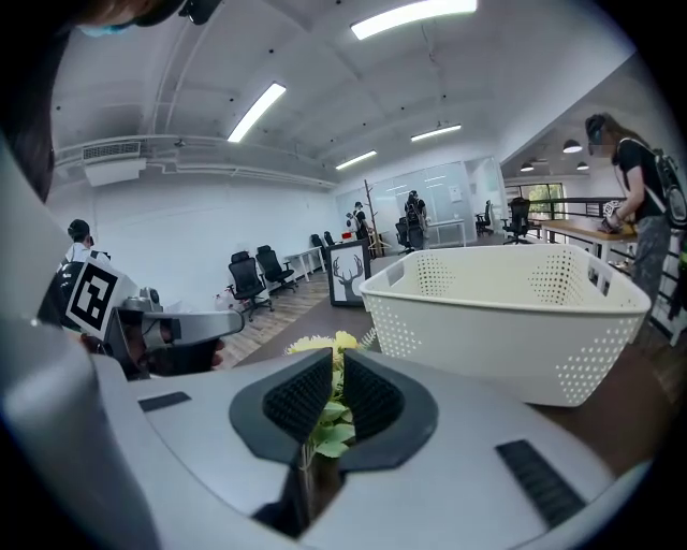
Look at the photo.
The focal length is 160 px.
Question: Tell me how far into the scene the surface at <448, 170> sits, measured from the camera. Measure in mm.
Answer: 3509 mm

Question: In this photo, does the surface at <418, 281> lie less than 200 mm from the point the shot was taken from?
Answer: no

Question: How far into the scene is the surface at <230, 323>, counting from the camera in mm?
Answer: 150 mm

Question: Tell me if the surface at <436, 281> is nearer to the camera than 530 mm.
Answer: yes

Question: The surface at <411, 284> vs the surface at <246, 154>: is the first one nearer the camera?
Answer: yes

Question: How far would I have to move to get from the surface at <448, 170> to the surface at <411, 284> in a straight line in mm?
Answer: 5004 mm

